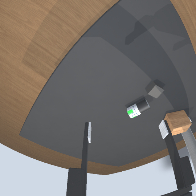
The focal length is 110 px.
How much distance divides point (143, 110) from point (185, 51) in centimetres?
19.3

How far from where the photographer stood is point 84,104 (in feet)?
1.03

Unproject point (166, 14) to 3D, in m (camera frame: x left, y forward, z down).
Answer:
(-0.132, 0.152, -0.165)

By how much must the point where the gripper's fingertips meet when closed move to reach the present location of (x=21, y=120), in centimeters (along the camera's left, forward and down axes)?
(145.0, 159.3, 37.9)

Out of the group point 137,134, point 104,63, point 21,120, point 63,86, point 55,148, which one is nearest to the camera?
point 104,63

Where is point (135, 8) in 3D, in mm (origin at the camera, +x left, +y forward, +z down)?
(-66, 153, -163)

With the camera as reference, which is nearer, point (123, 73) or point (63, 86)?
point (123, 73)

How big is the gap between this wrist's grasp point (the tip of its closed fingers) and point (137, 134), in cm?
35.5

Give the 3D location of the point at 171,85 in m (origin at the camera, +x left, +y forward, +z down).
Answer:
(-0.206, 0.270, -0.035)

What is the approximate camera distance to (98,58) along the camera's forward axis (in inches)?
8.86

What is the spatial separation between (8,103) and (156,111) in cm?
195.9

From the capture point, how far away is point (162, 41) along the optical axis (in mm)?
191

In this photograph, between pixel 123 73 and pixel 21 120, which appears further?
pixel 21 120

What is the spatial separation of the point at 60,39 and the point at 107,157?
101.4 cm

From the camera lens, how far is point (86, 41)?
0.656ft

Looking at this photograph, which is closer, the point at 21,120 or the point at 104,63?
the point at 104,63

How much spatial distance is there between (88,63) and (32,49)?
40.61 inches

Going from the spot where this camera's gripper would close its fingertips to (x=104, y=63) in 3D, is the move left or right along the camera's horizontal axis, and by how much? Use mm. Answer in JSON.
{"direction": "left", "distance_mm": 21}

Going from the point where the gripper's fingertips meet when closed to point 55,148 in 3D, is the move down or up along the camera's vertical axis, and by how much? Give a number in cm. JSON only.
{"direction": "down", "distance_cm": 23.0}

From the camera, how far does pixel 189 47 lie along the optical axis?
0.19m

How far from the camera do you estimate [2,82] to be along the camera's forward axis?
116.1 centimetres

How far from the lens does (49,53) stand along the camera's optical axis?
3.210 feet

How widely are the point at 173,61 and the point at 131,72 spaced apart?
11.4cm

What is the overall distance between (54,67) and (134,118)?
999 millimetres

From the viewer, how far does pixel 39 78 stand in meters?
1.16

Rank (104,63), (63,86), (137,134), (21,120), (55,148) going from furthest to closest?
(21,120) > (55,148) > (137,134) > (63,86) > (104,63)

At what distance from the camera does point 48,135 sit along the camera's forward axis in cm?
43.9
